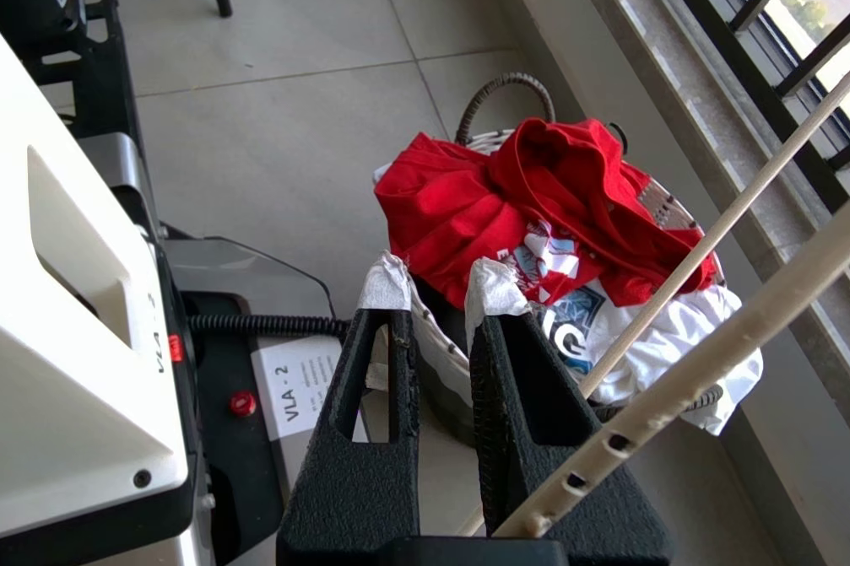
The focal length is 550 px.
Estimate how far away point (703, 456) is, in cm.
87.6
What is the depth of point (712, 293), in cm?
57.7
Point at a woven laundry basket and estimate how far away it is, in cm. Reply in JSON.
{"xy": [436, 316], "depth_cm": 59.3}
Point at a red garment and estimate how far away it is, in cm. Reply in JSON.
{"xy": [462, 198], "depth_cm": 57.8}
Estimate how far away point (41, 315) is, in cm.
22.6
